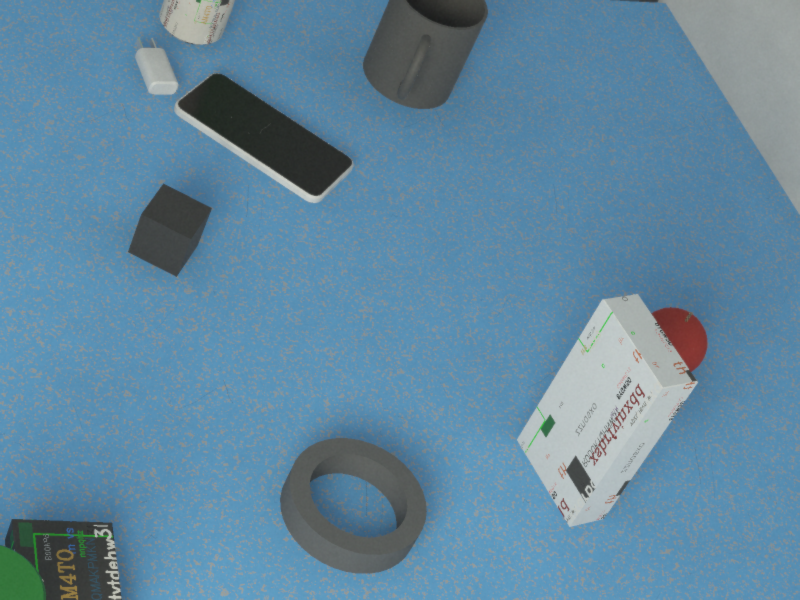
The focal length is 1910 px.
the box near (605,409) width estimate	10cm
width of the roll of tape near (335,539)	10cm
the block near (169,230) width across	5cm
the block near (169,230) camera distance	150cm
further back: the roll of tape near (335,539) or the mug near (422,49)	The mug
